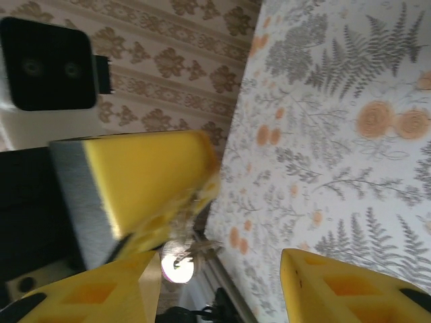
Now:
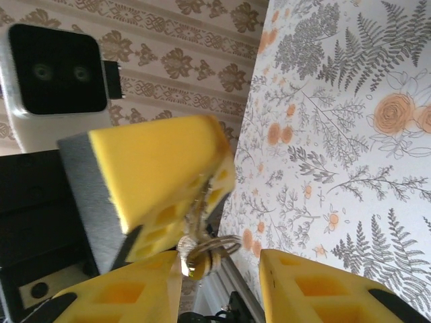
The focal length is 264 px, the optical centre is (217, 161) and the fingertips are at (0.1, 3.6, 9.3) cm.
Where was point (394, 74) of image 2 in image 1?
[375, 83]
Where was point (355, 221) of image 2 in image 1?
[337, 219]
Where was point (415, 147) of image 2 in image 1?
[392, 150]
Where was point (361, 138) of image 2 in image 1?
[345, 142]
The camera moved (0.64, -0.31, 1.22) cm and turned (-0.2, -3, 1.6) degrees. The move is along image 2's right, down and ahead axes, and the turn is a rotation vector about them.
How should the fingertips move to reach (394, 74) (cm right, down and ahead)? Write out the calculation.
Match in image 1: (375, 83)
Lens distortion: small
Corrected for the turn = (375, 83) rotated by (0.2, 3, -1.6) degrees = (392, 75)
Shift in x = 392 - 394 = -2 px, too small to triangulate
Depth by eye ~ 25.9 cm
Right of the camera ~ 17.6 cm
Down from the camera ~ -8.7 cm
From the fingertips = (right, down, depth) - fingertips = (17.6, -8.7, 25.9) - (0.1, 3.6, 9.3) = (17.5, -12.3, 16.6) cm
Would closing now pinch that exact spot? no
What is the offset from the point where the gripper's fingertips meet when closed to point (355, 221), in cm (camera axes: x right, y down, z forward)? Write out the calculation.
Match in image 1: (337, 219)
Lens distortion: small
Corrected for the turn = (337, 219) rotated by (0.2, 3, -1.6) degrees = (356, 216)
Shift in y = 216 - 221 = -5 px, too small to triangulate
Depth by eye ~ 27.8 cm
Right of the camera ~ 14.7 cm
Down from the camera ~ 6.4 cm
From the fingertips = (right, down, depth) - fingertips = (14.7, 6.4, 27.8) - (0.1, 3.6, 9.3) = (14.6, 2.8, 18.5) cm
Would closing now pinch that exact spot? no
